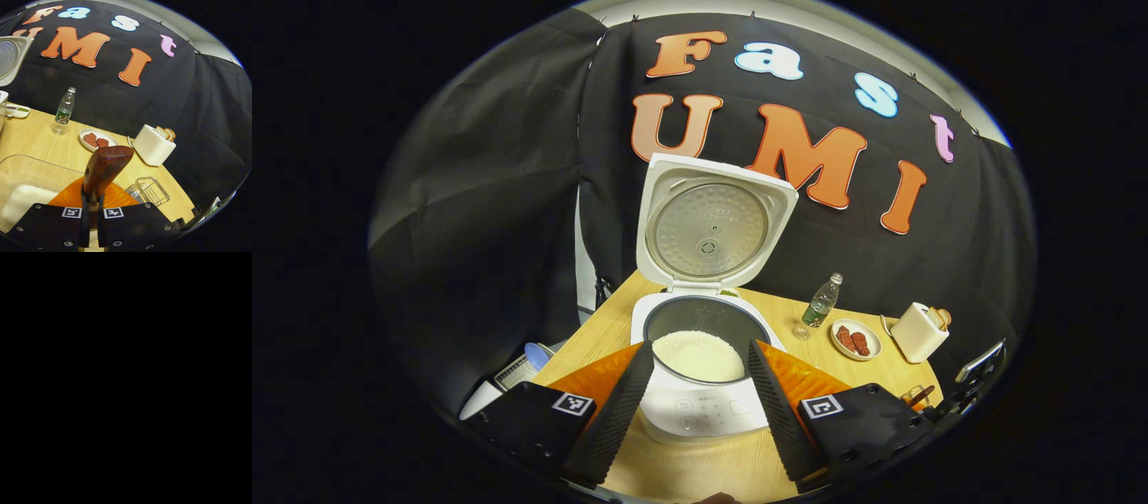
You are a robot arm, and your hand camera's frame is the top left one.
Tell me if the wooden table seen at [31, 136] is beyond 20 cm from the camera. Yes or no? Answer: yes
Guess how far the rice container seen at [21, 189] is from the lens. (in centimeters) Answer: 11.6
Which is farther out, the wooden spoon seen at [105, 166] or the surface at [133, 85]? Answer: surface at [133, 85]
